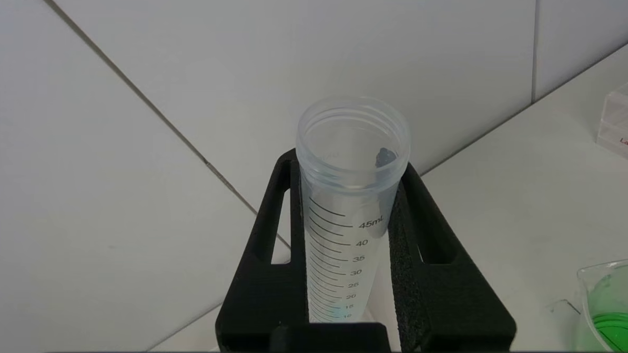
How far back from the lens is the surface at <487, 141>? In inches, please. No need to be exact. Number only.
19

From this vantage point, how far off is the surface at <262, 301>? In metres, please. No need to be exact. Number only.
0.07

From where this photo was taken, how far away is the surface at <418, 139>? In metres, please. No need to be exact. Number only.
0.44

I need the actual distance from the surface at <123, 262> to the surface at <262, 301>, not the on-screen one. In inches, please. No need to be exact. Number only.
15

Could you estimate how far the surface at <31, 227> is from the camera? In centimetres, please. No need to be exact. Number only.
31

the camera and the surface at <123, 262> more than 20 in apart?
No.

